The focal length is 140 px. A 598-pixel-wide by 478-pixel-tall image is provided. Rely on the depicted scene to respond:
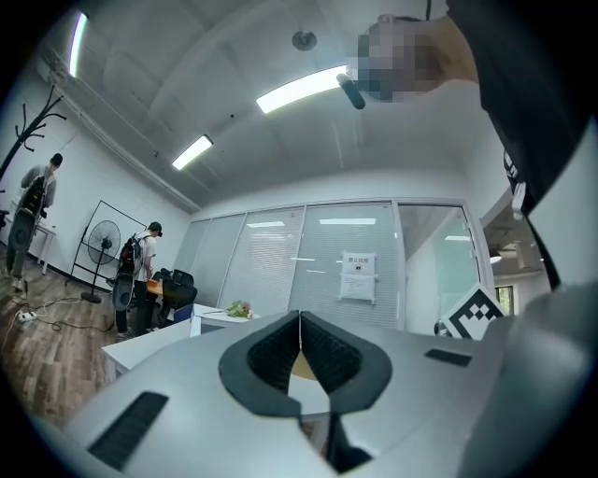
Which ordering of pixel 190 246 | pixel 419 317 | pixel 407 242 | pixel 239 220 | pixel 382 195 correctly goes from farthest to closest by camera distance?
pixel 190 246 > pixel 239 220 > pixel 382 195 > pixel 407 242 > pixel 419 317

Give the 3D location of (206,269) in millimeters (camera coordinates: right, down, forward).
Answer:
(-1895, 610, 2542)

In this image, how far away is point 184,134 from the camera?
246.6 centimetres

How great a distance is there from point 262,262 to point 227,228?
1322mm

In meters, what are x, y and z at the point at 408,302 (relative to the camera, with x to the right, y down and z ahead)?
(1.133, 0.657, 1.168)

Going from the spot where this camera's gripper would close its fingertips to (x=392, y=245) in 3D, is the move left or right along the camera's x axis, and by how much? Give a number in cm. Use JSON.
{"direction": "right", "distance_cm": 104.9}

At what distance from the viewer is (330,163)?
7.637ft

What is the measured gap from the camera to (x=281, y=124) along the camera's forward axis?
2.205 meters

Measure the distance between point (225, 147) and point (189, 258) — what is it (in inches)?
113.20

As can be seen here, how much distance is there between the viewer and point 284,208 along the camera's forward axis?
2.278 m

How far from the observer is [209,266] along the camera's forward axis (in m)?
2.520

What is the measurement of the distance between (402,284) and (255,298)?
1.809 metres

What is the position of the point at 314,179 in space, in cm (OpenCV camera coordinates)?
(26.5, -103.3, 230.8)

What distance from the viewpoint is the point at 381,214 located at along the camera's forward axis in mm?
1606

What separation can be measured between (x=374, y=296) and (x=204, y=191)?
5.301 meters

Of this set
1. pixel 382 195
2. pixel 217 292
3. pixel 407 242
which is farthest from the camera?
pixel 217 292

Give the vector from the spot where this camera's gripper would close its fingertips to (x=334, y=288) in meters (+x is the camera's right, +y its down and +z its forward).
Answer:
(0.390, 0.486, 1.379)

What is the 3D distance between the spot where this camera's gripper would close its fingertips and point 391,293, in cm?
155.4

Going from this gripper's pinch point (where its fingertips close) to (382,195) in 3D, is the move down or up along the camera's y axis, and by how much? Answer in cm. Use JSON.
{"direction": "up", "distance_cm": 65.2}

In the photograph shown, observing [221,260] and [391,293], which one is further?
[221,260]

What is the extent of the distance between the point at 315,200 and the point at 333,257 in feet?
3.112

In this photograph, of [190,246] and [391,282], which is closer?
[391,282]

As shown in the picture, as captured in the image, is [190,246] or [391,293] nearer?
[391,293]

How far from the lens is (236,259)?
7.446 ft

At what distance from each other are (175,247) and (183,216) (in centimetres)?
103.2

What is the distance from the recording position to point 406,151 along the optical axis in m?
1.827

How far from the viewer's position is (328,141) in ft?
7.649
